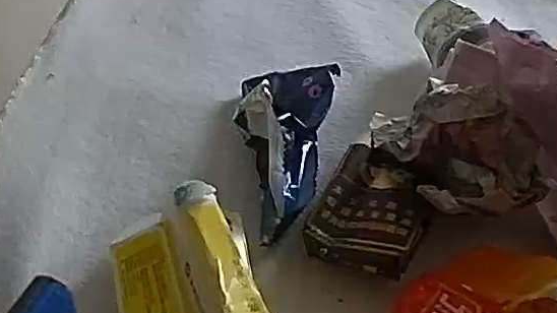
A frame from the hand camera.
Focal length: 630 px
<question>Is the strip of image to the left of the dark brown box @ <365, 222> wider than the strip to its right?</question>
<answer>yes</answer>
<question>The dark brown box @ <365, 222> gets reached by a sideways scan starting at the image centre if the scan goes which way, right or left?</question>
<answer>right</answer>
